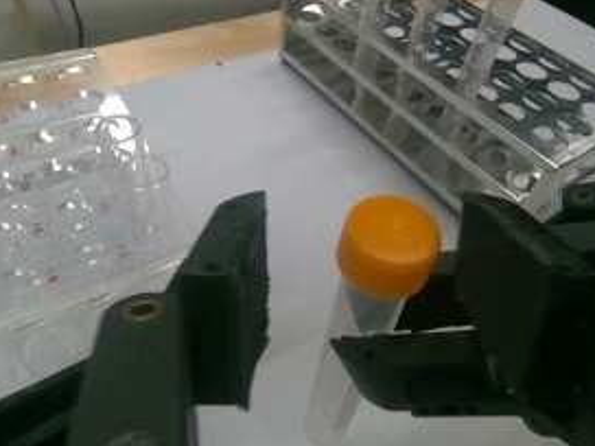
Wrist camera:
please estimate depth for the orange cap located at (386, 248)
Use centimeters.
10
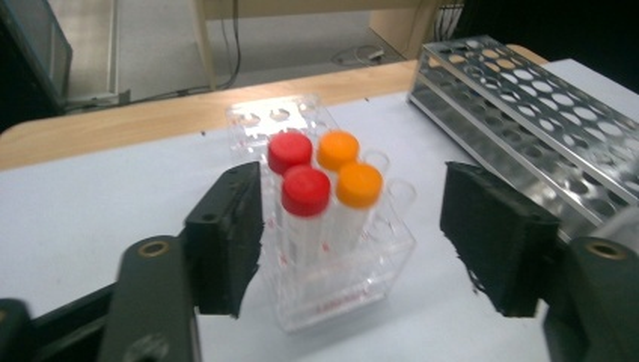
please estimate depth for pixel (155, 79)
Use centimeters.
164
